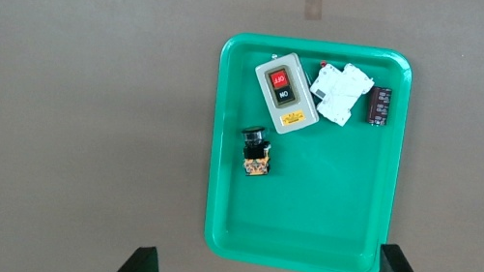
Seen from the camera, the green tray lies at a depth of 56.2 centimeters.
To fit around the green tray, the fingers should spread 26.4 centimeters.
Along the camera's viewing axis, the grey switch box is 49.2 centimeters out.
